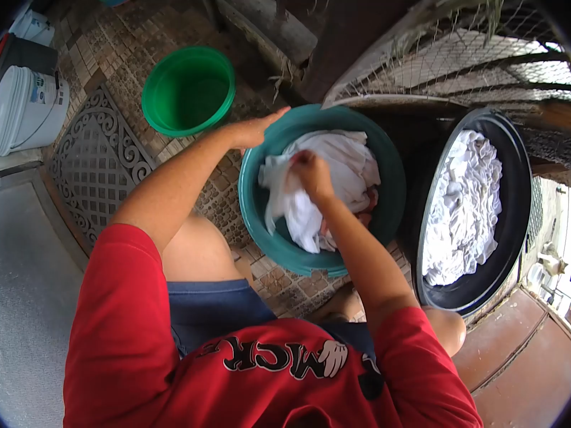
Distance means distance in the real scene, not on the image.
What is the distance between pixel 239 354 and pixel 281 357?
0.04 metres

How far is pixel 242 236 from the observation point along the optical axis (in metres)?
0.57

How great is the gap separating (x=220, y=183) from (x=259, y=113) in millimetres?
201

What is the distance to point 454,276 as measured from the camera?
0.51 meters

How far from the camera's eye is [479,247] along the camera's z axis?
502 mm

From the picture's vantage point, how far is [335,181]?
0.51 metres

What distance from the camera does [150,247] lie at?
0.601 ft

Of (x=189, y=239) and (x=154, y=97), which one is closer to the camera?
(x=189, y=239)

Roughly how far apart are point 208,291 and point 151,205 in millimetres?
152

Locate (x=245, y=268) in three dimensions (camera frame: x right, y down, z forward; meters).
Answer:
(-0.107, 0.147, 0.570)

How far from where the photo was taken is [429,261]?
0.49 metres

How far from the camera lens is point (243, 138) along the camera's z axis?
32.4cm

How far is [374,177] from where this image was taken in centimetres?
50.8

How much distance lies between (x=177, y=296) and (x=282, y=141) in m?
0.40

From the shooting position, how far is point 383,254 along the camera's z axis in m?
0.30

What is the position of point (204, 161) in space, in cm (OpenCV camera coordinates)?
(-10.4, -6.9, 26.5)

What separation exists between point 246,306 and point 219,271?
0.08 meters

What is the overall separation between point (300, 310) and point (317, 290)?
0.09 metres

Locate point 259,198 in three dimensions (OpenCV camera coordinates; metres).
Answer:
(-0.061, -0.037, 0.508)
